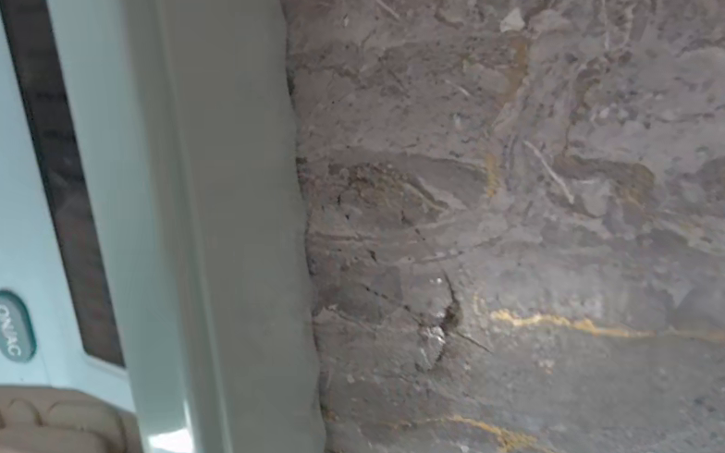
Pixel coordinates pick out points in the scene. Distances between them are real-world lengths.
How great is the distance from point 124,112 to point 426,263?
0.525 ft

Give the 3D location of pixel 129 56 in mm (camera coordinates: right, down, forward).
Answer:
(-35, -24, 88)

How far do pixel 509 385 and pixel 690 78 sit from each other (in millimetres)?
105

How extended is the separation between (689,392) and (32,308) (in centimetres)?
20.5

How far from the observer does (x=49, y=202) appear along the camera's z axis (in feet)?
0.383

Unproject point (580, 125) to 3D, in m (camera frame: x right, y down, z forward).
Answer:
(0.059, -0.027, 0.216)

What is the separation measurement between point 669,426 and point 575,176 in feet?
0.280

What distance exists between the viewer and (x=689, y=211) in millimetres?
218

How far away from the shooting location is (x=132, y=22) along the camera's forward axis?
0.088 m

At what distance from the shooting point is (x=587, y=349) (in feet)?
0.777

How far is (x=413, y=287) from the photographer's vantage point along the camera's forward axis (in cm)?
24.1

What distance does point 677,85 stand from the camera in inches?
8.22

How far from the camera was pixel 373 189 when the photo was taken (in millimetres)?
233

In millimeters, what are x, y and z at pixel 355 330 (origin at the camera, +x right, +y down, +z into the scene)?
(-5, 38, 251)

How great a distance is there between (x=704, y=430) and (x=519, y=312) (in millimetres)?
63

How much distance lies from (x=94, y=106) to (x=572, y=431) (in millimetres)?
209

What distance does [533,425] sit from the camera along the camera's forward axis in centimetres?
25.0

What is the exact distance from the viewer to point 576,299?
0.232 m
